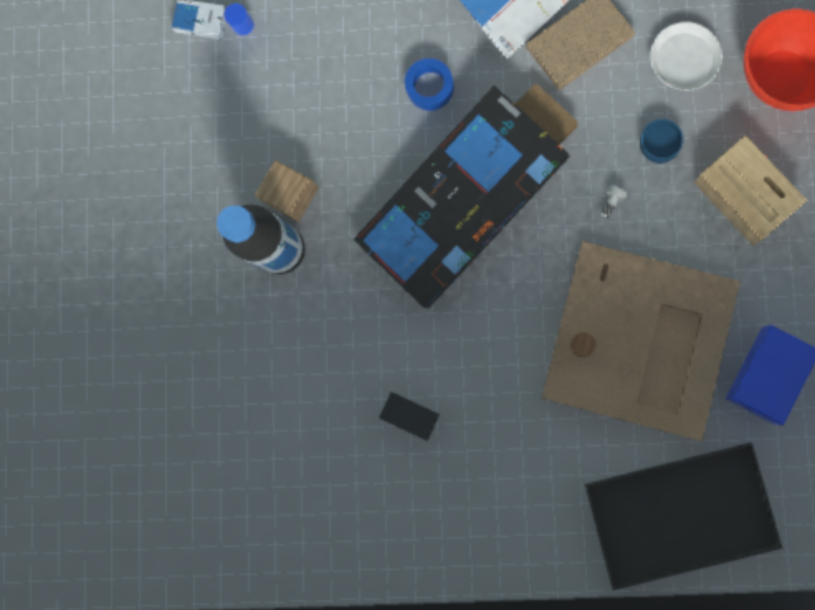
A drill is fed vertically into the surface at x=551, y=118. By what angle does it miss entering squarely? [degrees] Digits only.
0

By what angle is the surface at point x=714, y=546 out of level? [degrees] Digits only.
0

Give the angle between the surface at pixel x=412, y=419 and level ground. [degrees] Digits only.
0

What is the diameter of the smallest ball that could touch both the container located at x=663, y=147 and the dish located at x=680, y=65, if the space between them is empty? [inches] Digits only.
1.3

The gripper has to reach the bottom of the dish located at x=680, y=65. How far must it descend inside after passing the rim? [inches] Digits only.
0.4

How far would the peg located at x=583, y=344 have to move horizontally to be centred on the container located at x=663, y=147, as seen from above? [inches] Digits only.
8.7

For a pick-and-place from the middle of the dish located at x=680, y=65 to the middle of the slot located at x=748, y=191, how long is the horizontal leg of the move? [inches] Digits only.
6.1

